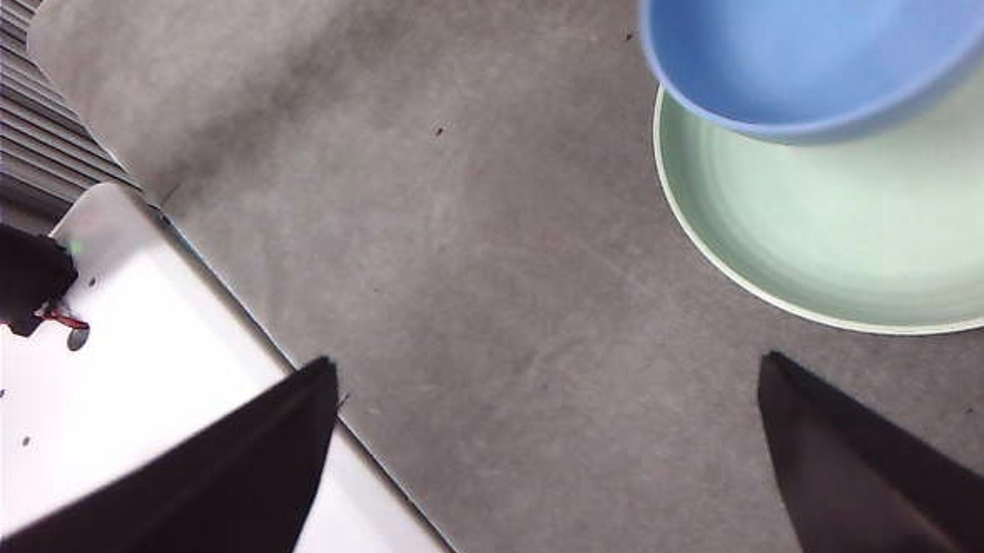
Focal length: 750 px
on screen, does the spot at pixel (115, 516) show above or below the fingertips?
In the photo, the spot at pixel (115, 516) is below the fingertips.
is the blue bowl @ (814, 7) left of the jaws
no
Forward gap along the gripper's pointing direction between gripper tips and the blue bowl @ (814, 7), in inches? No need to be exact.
That'd be 9 inches.
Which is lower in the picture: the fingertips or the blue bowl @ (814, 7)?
The fingertips are lower in the picture.
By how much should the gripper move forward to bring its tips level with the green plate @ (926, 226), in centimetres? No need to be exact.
The green plate @ (926, 226) is 18 centimetres ahead.
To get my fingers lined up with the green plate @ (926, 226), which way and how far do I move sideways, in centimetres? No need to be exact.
Something like 15 centimetres right.
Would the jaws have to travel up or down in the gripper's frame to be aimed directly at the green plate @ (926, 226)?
You'd move down.
